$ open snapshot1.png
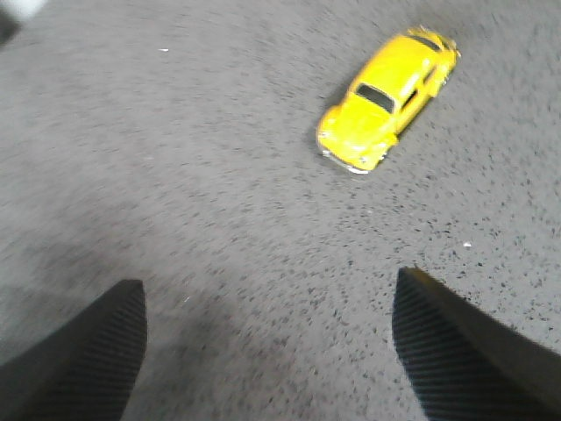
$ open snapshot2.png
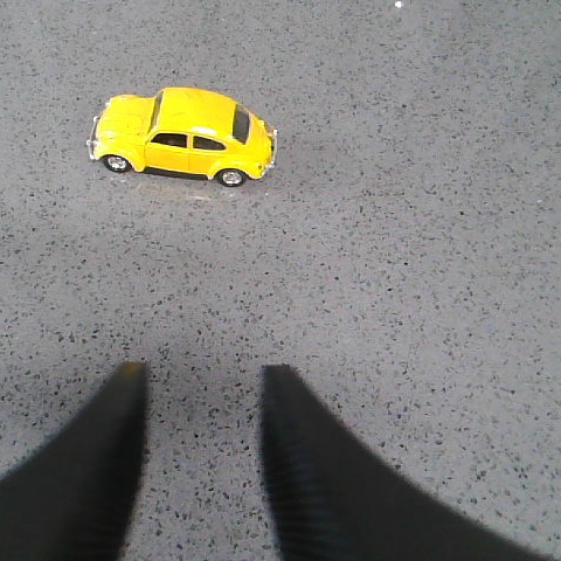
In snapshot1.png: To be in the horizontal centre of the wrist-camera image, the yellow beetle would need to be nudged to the left.
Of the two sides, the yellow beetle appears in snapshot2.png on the left.
